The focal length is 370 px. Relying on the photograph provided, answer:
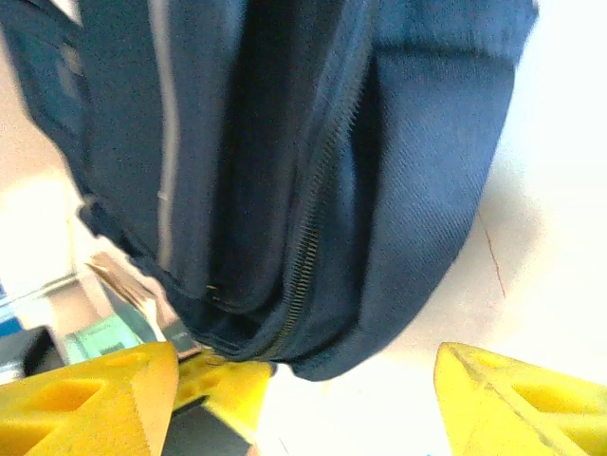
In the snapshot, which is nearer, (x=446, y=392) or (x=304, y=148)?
(x=446, y=392)

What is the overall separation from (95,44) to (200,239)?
0.416 ft

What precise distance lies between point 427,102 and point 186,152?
119 mm

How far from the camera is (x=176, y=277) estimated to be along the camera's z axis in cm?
24.8

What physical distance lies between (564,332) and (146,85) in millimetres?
222

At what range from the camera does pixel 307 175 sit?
116mm

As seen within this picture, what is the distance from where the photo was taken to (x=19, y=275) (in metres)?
0.78

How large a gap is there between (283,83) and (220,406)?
0.477ft

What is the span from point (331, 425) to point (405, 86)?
282 mm

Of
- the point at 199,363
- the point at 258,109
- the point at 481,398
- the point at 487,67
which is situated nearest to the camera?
the point at 481,398

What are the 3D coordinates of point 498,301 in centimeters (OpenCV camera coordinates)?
(8.8, 3.3, 16.6)

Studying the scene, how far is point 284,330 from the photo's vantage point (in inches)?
5.81

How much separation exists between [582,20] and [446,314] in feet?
0.43

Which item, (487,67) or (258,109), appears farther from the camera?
(258,109)

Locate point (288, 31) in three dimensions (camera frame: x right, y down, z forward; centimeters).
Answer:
(-0.4, -6.6, 12.5)

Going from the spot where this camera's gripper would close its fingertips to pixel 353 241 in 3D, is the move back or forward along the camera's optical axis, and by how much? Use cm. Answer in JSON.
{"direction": "forward", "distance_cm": 3.3}

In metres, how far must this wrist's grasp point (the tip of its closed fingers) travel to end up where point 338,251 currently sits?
0.04

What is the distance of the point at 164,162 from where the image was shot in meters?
0.20

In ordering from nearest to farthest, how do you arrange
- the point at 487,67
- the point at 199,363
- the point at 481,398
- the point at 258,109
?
the point at 481,398
the point at 487,67
the point at 258,109
the point at 199,363

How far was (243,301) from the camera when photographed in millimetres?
219

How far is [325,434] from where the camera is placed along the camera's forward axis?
0.32 m

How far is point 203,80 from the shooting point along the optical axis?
0.15m

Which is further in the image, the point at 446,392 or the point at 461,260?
the point at 461,260

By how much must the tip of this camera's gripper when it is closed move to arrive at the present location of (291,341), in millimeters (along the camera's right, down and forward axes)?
(-5, 12, 56)

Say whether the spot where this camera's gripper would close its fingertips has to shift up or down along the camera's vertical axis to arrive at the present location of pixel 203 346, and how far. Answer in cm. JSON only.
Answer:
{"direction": "down", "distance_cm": 3.4}

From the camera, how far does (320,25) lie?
0.11 metres

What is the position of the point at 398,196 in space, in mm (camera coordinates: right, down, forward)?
(29, -9, 111)
